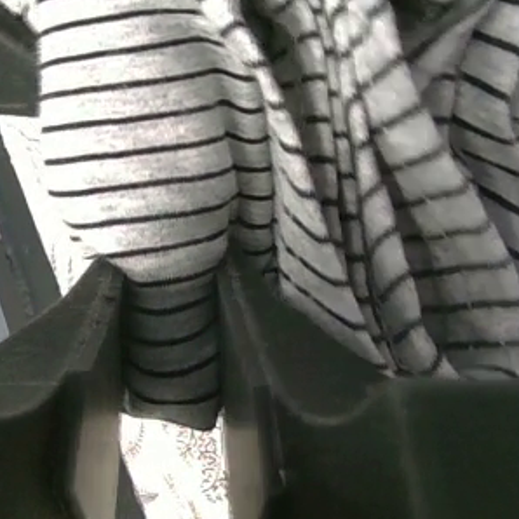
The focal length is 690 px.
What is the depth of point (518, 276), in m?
0.10
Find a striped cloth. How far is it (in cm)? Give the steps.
Pixel: (283, 87)
Endpoints: (40, 86), (516, 86)
Apparent size = 516 - 40 = 476 px
Physical size ≈ 7.4 cm
Depth = focal length × physical size / apparent size = 690 × 7.4 / 476 = 10.7 cm
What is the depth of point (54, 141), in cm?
11.6
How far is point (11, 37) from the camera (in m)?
0.14
